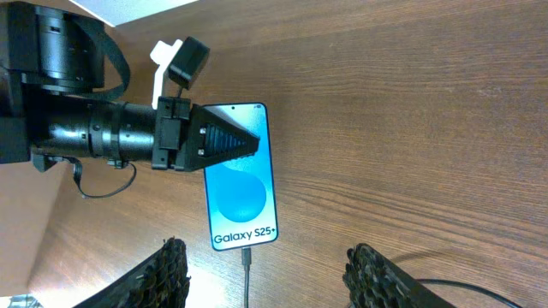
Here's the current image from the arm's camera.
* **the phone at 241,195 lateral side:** left
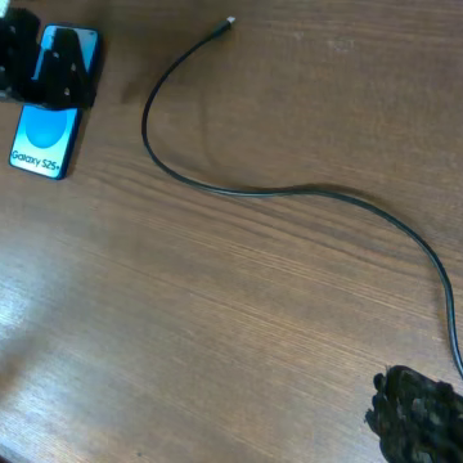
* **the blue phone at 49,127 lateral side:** left
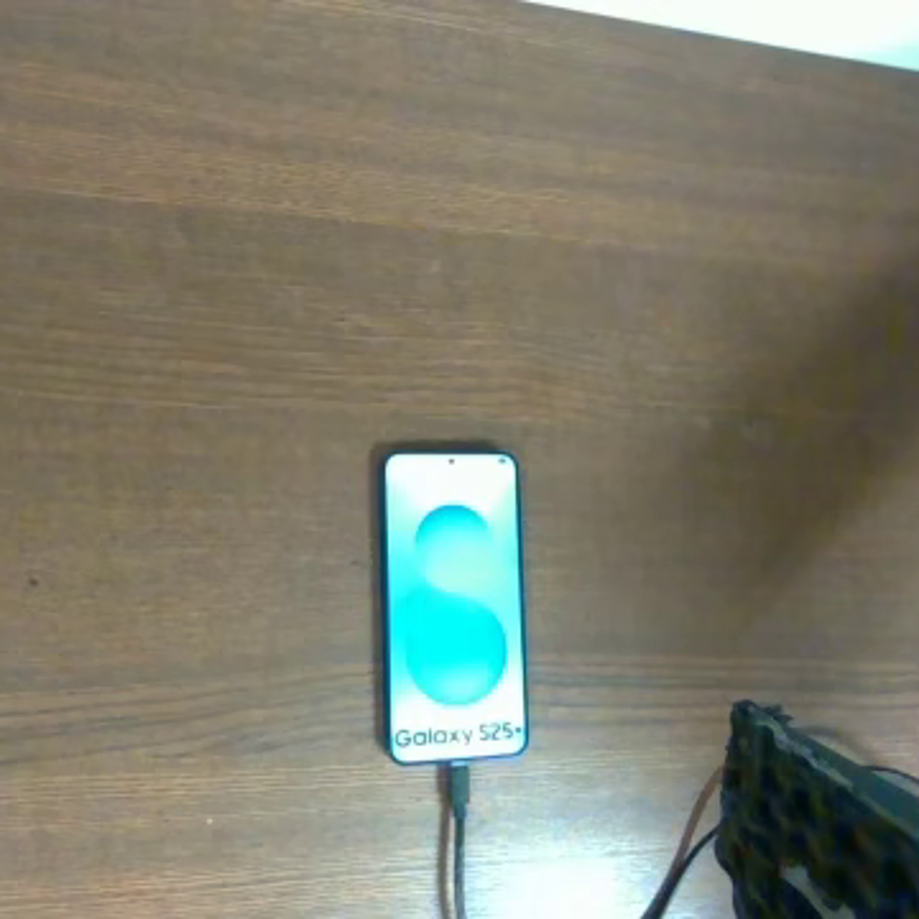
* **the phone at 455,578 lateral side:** right
